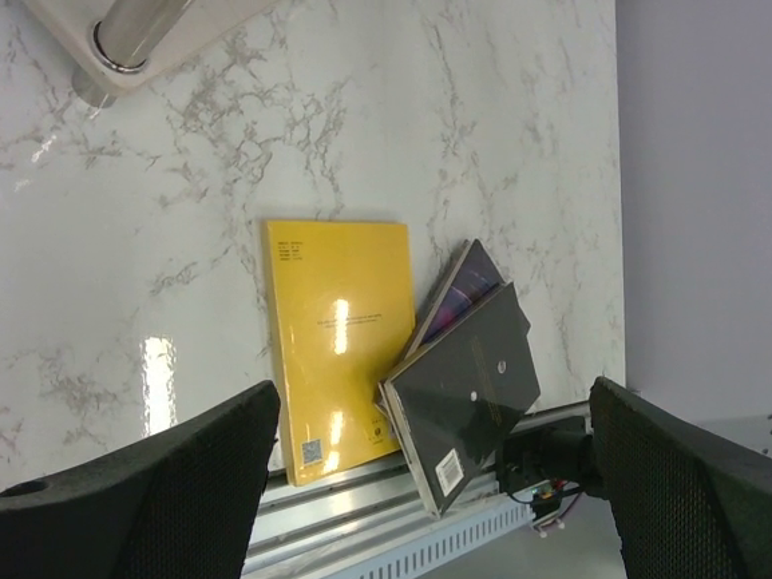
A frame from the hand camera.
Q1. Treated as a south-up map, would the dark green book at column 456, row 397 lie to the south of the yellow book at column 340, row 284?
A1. no

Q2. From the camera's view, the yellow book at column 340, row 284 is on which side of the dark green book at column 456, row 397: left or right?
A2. left

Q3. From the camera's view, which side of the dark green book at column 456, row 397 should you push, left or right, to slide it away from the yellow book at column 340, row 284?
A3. left

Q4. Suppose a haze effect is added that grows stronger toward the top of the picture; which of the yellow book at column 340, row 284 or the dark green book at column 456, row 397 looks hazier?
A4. the yellow book

